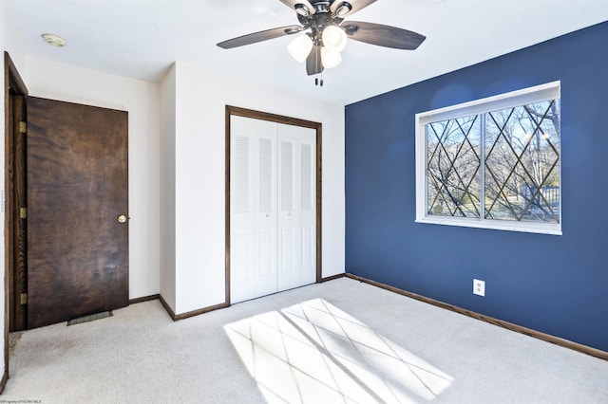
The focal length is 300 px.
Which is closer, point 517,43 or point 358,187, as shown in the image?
point 517,43

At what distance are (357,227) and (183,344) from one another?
2.47 metres

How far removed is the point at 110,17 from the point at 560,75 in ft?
10.9

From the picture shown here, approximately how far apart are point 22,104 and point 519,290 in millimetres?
4487

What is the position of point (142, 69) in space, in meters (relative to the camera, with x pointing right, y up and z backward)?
(-1.55, 1.28, -2.91)

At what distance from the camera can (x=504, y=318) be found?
2658 mm

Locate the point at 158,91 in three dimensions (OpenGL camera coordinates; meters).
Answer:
(-1.59, 1.20, -3.29)

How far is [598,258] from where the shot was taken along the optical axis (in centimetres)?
220

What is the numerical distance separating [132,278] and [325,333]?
2.11 meters

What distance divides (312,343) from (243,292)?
1.13 meters

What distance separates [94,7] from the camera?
1961 mm

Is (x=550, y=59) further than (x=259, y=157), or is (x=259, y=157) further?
(x=259, y=157)

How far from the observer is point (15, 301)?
100 inches

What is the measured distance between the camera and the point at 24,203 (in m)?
2.59

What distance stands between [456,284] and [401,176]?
127 centimetres

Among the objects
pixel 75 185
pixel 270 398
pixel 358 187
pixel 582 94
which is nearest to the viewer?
pixel 270 398

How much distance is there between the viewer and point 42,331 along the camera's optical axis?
255 cm

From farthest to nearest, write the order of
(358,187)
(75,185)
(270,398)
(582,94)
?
(358,187) > (75,185) > (582,94) > (270,398)

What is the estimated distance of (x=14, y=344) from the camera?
2.30 metres

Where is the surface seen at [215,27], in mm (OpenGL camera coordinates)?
(-644, 1264, -2191)

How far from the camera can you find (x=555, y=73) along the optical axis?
237 cm

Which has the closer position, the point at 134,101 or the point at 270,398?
the point at 270,398

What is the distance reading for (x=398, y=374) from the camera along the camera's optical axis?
197 cm
